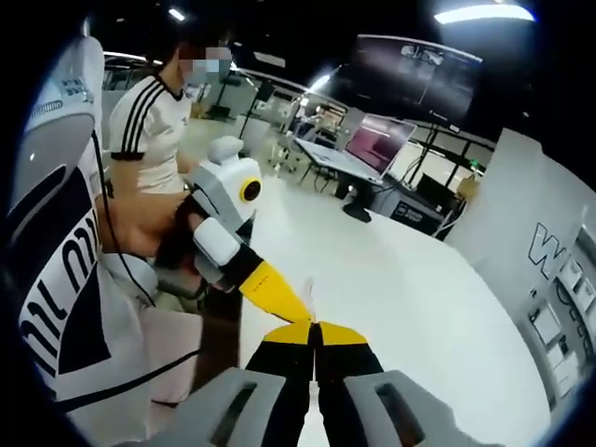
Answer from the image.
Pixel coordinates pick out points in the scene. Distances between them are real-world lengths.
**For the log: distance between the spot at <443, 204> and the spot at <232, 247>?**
approximately 2.89 m

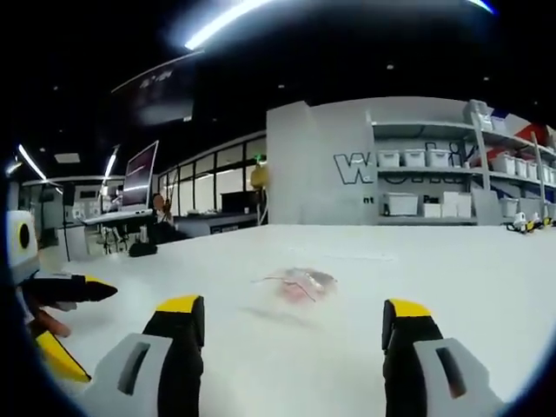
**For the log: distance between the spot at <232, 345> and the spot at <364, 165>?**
approximately 2.70 m

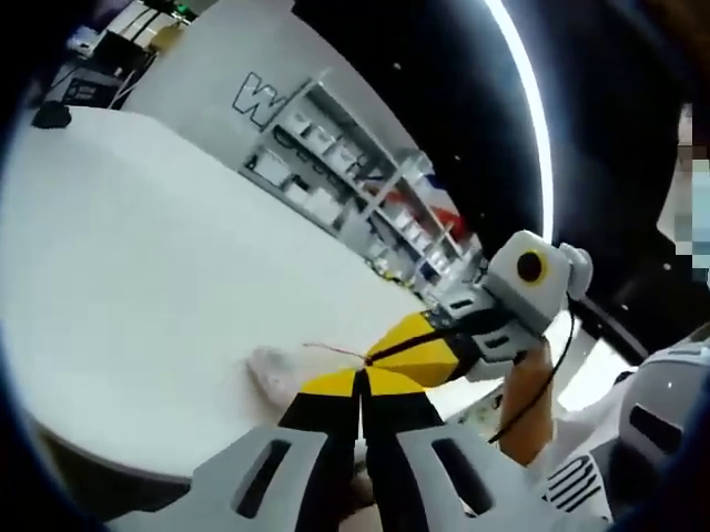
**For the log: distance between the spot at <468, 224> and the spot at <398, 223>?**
approximately 2.48 m

